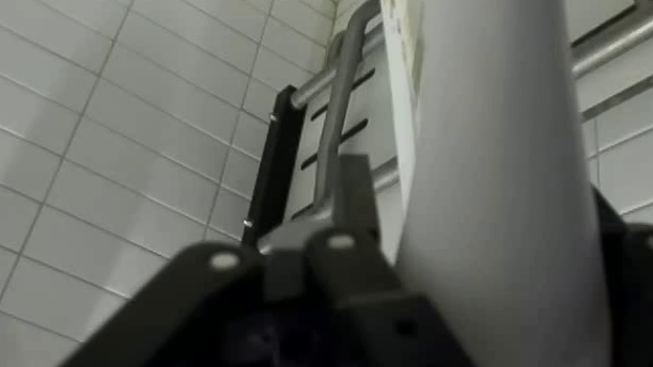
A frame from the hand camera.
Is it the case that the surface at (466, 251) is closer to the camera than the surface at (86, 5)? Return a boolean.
True
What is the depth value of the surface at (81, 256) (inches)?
41.1 in.
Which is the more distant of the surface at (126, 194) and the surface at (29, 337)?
The surface at (126, 194).
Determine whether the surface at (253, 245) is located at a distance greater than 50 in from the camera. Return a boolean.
False
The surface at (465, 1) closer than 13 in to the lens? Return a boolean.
True
